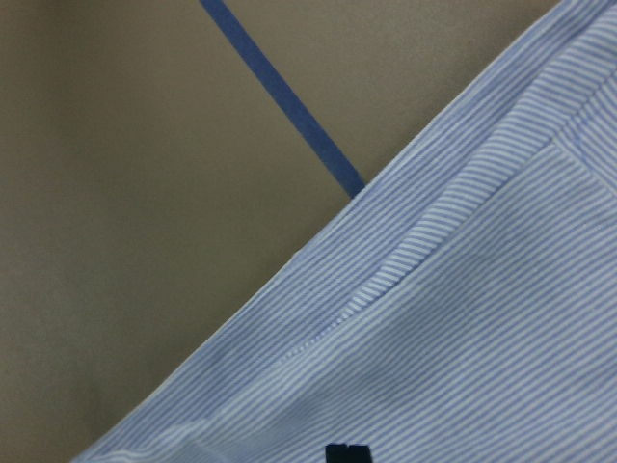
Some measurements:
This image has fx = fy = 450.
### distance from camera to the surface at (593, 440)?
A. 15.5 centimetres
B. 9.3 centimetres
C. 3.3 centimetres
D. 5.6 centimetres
A. 15.5 centimetres

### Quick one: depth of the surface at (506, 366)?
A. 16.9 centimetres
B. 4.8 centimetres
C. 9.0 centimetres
A. 16.9 centimetres

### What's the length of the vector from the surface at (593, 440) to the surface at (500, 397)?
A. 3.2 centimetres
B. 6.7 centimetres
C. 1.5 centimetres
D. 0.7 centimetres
A. 3.2 centimetres

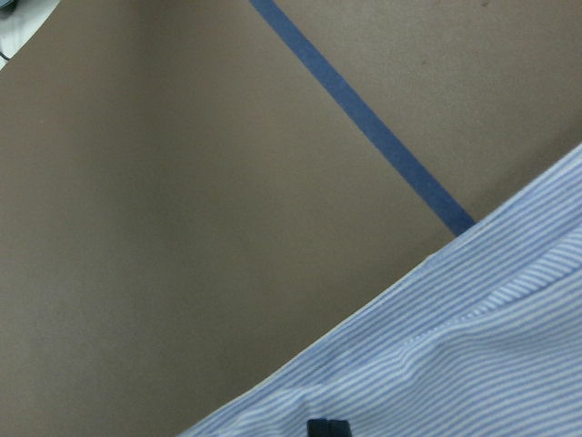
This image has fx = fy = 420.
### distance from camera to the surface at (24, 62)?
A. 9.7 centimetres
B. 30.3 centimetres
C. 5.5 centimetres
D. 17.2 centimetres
B. 30.3 centimetres

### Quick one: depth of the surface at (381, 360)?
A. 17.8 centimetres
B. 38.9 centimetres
A. 17.8 centimetres

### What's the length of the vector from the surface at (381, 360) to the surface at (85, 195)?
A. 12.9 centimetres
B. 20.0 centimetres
B. 20.0 centimetres

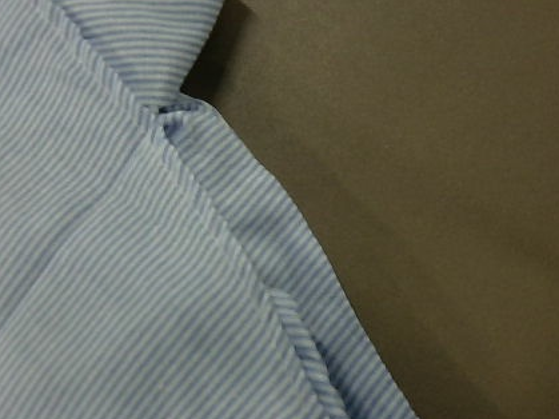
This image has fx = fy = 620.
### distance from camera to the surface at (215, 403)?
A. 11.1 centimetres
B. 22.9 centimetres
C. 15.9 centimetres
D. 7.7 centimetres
C. 15.9 centimetres

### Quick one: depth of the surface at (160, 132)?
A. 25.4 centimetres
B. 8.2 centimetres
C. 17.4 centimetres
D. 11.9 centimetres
C. 17.4 centimetres

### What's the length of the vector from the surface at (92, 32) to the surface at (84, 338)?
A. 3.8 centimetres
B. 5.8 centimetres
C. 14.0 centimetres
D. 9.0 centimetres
D. 9.0 centimetres

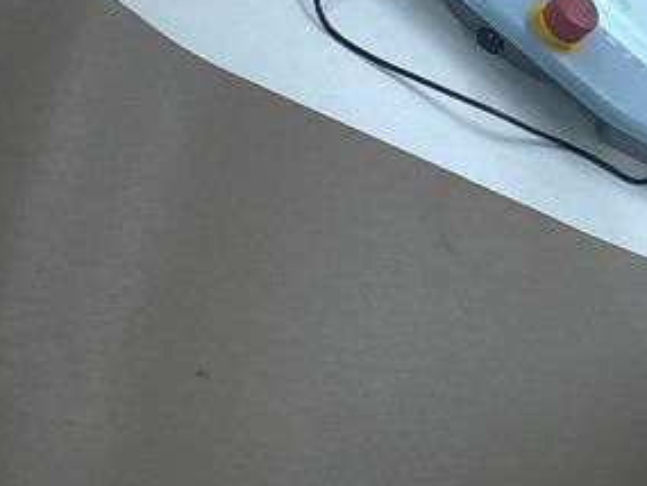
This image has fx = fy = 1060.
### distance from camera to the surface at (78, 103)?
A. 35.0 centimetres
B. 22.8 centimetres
A. 35.0 centimetres

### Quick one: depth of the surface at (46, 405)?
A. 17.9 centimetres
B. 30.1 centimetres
B. 30.1 centimetres

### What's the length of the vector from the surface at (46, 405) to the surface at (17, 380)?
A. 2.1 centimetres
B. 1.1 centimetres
B. 1.1 centimetres

